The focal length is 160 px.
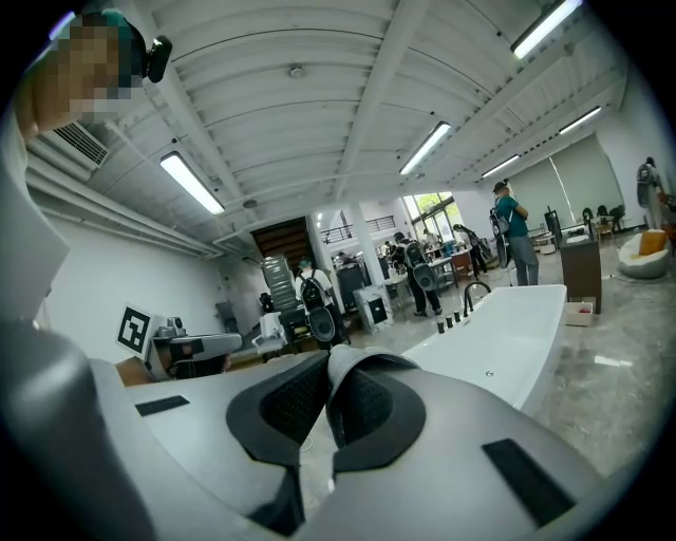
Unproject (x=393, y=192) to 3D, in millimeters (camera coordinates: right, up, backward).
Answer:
(1474, 1966, -3635)

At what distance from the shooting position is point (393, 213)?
4.53m

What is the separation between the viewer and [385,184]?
3.50 metres

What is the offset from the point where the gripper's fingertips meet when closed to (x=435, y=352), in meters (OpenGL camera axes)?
(0.667, -0.481, -0.767)

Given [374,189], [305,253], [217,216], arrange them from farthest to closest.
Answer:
1. [305,253]
2. [374,189]
3. [217,216]

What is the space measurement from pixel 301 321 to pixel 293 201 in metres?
2.49

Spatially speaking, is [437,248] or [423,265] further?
[437,248]

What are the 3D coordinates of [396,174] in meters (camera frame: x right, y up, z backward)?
(1.404, 2.185, -3.163)

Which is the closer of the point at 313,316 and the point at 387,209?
the point at 313,316

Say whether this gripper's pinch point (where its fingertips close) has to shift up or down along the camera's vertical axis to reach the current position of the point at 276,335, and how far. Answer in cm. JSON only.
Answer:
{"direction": "down", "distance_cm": 111.4}

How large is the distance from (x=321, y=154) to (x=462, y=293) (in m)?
3.79

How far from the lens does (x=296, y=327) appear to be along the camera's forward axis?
3.04m

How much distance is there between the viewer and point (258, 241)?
3720mm

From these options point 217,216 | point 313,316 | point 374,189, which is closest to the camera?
point 313,316

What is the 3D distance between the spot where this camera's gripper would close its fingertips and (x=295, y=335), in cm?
302.4

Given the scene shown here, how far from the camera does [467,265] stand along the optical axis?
3597mm

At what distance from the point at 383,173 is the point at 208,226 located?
150.93 inches

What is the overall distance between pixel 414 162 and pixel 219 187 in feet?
10.22

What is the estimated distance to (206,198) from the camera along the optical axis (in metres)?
1.56

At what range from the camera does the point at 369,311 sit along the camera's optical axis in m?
2.79

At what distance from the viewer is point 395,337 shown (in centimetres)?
233.9

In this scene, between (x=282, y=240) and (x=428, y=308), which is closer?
(x=428, y=308)

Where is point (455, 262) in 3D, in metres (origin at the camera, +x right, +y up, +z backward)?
(3.296, 0.227, -3.727)

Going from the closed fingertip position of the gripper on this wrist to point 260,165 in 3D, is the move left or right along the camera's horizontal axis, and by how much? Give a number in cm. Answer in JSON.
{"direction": "left", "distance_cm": 104.1}

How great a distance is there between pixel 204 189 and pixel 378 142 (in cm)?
253.2

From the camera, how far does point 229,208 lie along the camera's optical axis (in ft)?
8.18

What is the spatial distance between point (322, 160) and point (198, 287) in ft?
11.23
